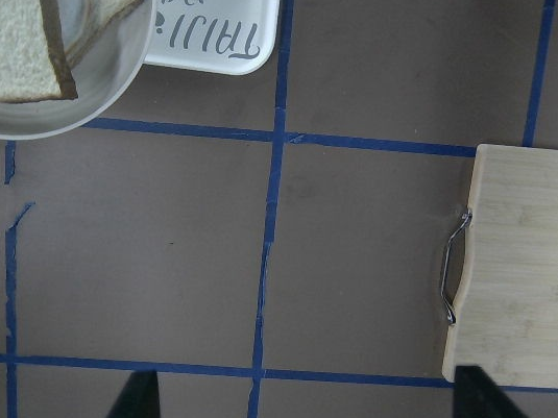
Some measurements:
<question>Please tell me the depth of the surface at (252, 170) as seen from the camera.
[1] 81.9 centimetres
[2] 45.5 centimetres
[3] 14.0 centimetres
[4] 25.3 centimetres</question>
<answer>[2] 45.5 centimetres</answer>
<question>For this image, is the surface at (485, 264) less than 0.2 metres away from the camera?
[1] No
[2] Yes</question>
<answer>[1] No</answer>
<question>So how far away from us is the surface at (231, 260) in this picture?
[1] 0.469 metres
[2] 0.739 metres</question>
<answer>[1] 0.469 metres</answer>
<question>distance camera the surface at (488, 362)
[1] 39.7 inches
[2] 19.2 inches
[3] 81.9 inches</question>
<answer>[2] 19.2 inches</answer>
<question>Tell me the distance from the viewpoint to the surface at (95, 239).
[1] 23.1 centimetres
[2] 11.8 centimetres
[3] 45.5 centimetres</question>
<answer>[3] 45.5 centimetres</answer>
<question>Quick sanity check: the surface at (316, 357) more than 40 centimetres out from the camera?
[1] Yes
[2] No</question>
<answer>[1] Yes</answer>
